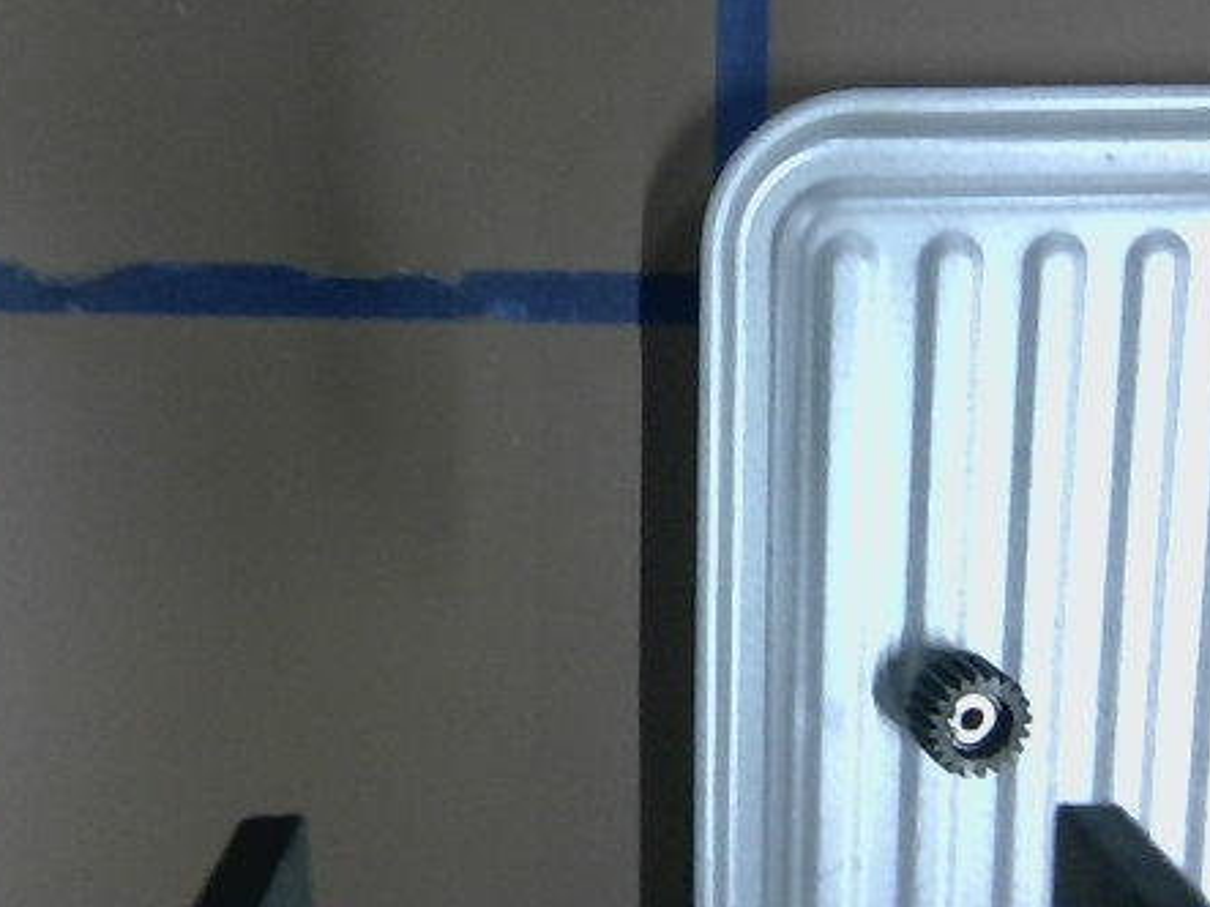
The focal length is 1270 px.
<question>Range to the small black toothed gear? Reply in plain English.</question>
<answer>The depth is 250 mm.</answer>
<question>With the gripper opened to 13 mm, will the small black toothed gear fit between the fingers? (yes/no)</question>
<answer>No</answer>
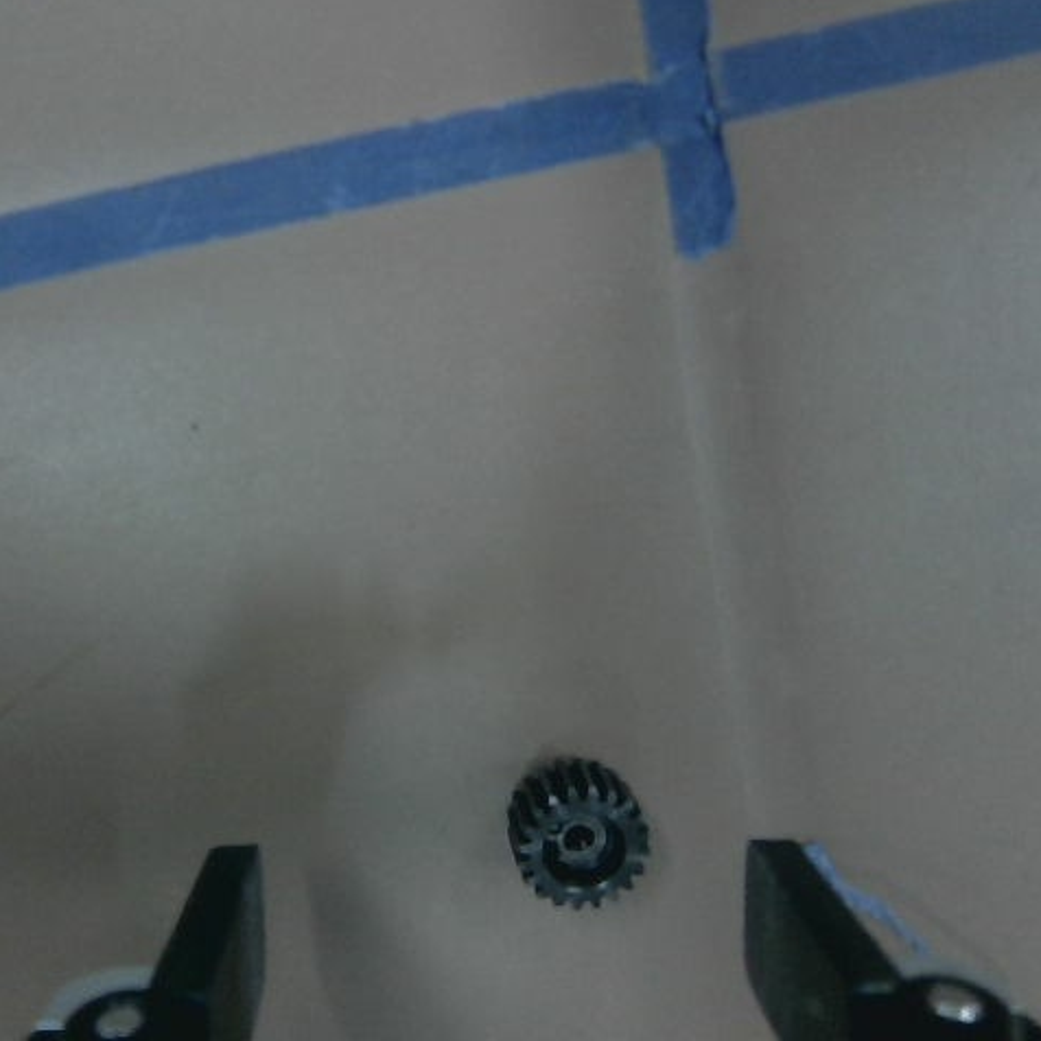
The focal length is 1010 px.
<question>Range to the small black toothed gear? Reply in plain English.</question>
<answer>The depth is 167 mm.</answer>
